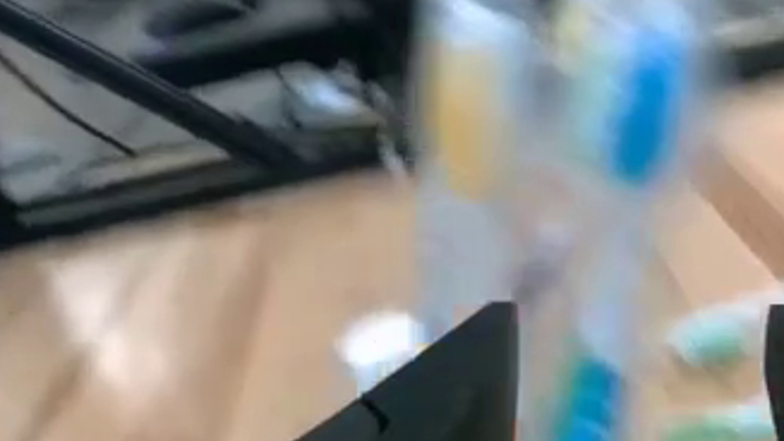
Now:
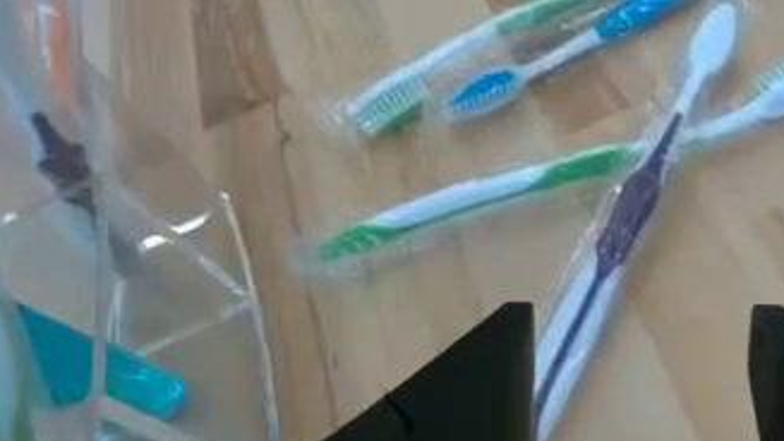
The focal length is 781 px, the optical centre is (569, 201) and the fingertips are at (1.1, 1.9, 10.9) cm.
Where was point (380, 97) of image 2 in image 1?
[693, 333]
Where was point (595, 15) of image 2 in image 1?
out of view
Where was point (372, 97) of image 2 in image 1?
[684, 332]
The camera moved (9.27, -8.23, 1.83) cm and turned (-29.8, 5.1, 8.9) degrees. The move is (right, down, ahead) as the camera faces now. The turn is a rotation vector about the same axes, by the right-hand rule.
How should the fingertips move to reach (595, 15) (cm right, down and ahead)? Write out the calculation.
In image 1: out of view, so can't triangulate
Estimated depth ≈ 30.4 cm
Right of the camera = (x - centre x) * depth / focal length = (595 - 569) * 30.4 / 781 = 1.0 cm
Down from the camera = (y - centre y) * depth / focal length = (15 - 201) * 30.4 / 781 = -7.2 cm
From the fingertips = (right, down, depth) - fingertips = (1.0, -7.2, 30.4) - (1.1, 1.9, 10.9) = (-0.1, -9.1, 19.5) cm
Is that point where the fingertips would close? no
